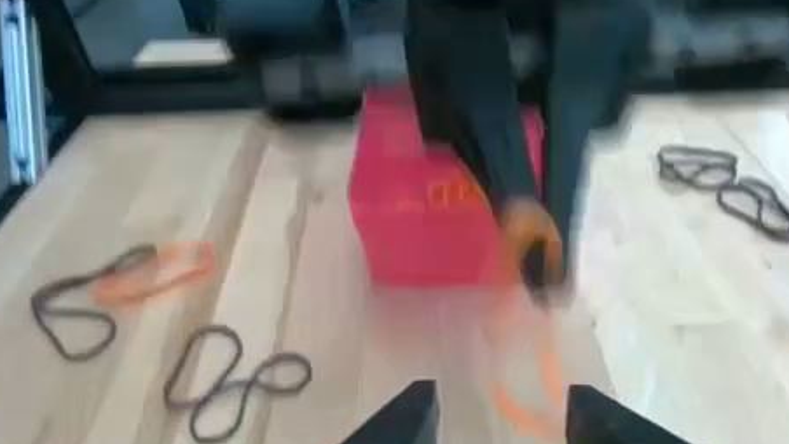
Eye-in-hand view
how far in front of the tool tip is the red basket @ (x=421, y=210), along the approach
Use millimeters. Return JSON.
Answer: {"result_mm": 226}
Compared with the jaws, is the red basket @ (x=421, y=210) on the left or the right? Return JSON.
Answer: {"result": "left"}
